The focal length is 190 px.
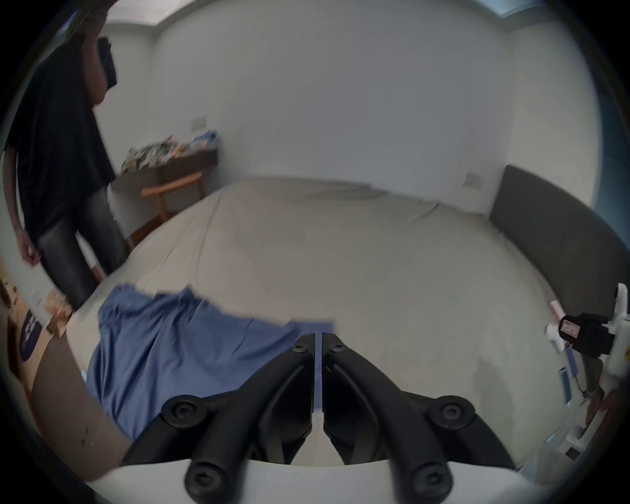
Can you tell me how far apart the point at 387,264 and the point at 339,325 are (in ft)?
0.728

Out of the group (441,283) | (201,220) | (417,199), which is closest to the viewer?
(441,283)

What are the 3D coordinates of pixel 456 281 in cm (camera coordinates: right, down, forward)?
(39.0, 7.9, 41.7)

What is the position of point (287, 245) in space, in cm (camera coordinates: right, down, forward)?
(-7.6, -2.0, 50.6)

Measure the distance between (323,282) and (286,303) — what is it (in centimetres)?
9.6

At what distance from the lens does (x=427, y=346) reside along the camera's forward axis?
28.8 cm

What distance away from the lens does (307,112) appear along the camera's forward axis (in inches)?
31.35

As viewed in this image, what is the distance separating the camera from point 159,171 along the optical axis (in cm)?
78.7

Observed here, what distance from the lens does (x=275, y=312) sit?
0.342 meters

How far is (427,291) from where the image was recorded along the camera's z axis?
15.48 inches

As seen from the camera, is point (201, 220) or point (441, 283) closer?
point (441, 283)

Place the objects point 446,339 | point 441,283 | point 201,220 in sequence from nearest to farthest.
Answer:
point 446,339 → point 441,283 → point 201,220

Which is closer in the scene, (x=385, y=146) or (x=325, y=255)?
(x=325, y=255)

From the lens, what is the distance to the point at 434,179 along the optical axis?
2.595 ft

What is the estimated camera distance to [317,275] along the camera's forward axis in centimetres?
42.4

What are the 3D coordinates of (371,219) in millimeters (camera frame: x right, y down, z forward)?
(201, -122, 646)

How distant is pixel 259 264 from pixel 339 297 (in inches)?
8.14

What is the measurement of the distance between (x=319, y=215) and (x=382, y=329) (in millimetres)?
443

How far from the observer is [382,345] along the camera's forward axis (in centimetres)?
29.7

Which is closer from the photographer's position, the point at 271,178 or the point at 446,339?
the point at 446,339

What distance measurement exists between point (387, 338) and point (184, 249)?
57.0 centimetres

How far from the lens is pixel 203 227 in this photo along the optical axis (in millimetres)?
553

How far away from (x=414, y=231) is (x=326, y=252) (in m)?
0.347
